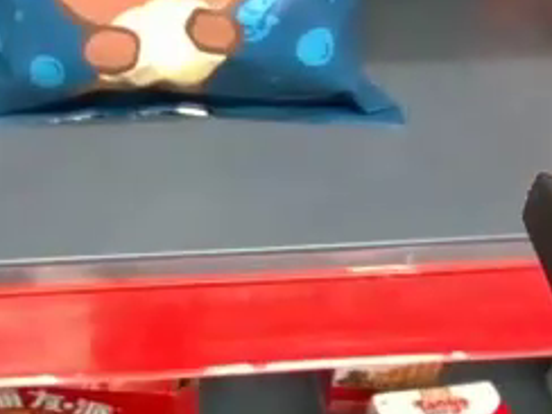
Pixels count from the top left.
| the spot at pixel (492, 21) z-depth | 16.8in |
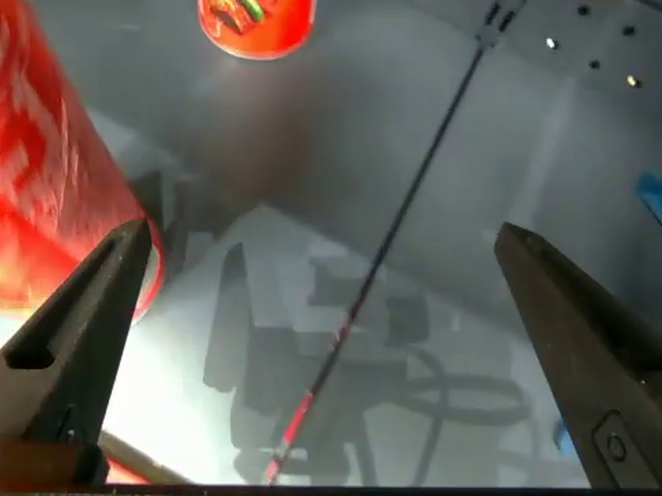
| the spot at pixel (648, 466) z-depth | 2.9in |
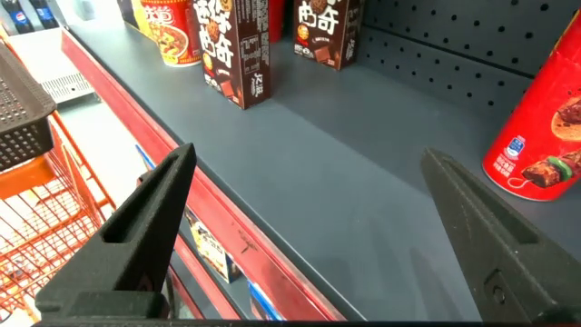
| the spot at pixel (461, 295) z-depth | 8.1in |
